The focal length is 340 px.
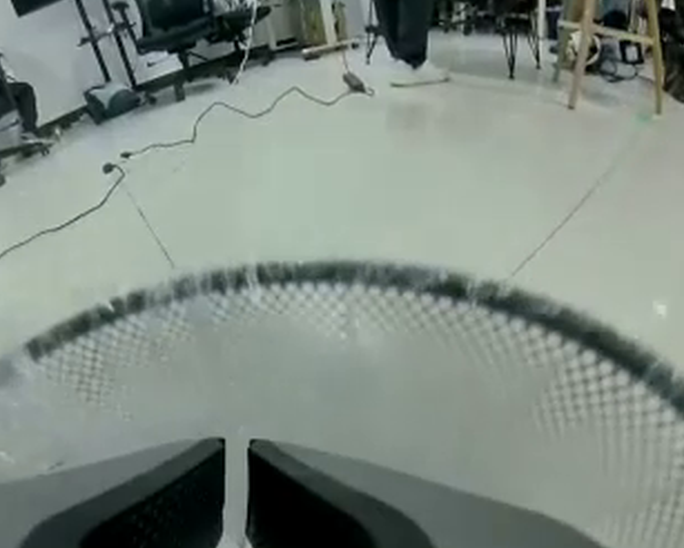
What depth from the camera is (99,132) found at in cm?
161.4

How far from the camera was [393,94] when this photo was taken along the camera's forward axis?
1282 millimetres

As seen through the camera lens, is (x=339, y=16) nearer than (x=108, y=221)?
No

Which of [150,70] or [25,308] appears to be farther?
[150,70]

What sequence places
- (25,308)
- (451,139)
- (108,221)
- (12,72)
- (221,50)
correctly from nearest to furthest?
(25,308) → (108,221) → (451,139) → (12,72) → (221,50)

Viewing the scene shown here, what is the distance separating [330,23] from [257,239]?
2721mm

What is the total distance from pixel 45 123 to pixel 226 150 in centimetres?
246.5

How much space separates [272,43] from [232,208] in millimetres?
3219

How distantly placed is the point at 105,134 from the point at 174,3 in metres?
1.171

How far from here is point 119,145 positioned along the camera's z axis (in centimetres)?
126.0

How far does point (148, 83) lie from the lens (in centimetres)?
236.5

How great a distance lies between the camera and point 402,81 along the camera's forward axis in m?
1.371

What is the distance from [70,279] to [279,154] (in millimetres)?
620

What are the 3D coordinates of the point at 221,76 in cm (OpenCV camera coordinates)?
(-85.3, -155.4, 227.8)

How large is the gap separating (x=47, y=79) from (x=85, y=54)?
0.379 m

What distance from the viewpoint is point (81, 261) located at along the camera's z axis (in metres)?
0.574

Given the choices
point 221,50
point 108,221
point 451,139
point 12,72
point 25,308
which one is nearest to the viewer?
point 25,308

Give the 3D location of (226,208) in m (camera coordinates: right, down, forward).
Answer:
(-0.243, -0.144, 0.681)

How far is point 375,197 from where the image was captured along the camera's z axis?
66.1cm

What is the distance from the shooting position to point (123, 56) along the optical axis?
2.086m

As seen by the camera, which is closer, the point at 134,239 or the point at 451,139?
the point at 134,239

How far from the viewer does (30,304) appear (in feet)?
1.565

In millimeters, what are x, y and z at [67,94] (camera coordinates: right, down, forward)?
(-2157, -1562, 1976)
